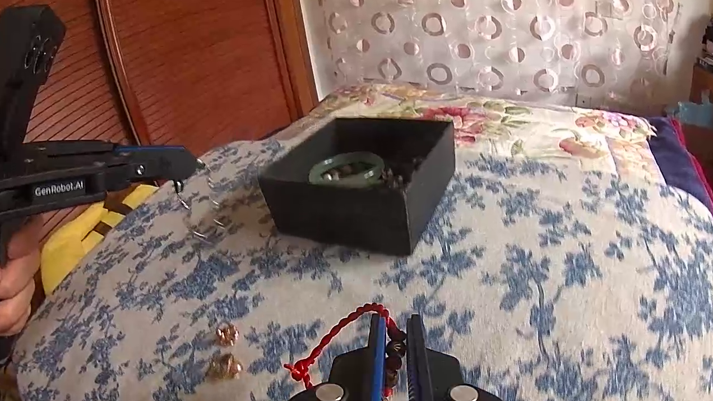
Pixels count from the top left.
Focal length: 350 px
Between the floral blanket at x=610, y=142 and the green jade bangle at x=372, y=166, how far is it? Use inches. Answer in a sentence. My estimate is 39.5 inches.
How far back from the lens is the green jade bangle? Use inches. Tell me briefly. 13.4 inches or so.
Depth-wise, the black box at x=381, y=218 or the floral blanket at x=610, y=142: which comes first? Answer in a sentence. It looks like the black box is nearer.
